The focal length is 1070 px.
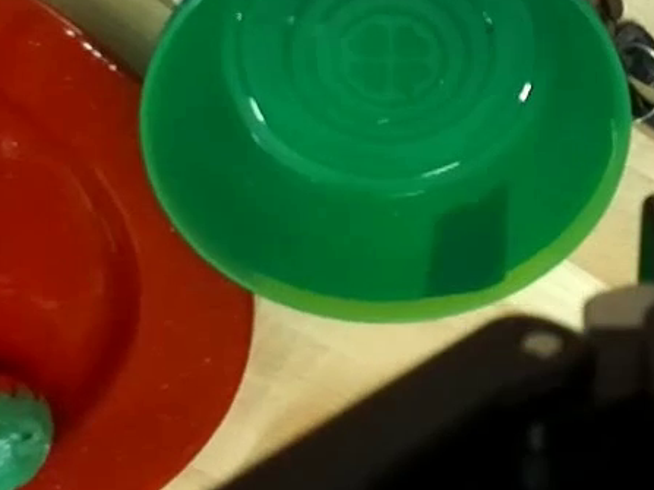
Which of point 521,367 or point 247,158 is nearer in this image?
point 521,367

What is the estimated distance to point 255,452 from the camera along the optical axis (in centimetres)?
41.9

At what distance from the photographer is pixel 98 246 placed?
1.145ft

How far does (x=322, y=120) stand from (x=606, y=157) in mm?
86

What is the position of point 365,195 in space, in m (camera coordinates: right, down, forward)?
(0.012, -0.015, 0.321)

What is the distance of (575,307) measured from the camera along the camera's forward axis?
0.372 meters

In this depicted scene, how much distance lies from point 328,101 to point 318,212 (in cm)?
3.3

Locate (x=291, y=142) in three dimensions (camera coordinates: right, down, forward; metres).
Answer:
(-0.010, -0.030, 0.314)

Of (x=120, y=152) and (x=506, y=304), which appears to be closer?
(x=120, y=152)

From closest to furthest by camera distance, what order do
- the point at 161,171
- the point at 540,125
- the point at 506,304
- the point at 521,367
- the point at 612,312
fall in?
the point at 521,367 < the point at 612,312 < the point at 161,171 < the point at 540,125 < the point at 506,304

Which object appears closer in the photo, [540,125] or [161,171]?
[161,171]

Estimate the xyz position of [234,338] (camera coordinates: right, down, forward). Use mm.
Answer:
(-28, 29, 351)

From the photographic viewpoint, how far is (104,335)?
37.2cm

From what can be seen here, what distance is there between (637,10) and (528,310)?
0.120 m

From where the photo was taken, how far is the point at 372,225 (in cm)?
31.7

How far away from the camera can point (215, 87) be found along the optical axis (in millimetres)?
292

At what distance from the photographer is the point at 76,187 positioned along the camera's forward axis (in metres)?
0.334

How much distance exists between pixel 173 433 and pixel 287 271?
0.105 metres

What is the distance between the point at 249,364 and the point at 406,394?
0.281 metres

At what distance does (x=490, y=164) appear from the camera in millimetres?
310

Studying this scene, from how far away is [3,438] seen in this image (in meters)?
0.363

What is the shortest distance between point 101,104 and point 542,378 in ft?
0.681

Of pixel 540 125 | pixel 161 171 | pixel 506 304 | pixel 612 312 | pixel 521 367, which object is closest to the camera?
pixel 521 367
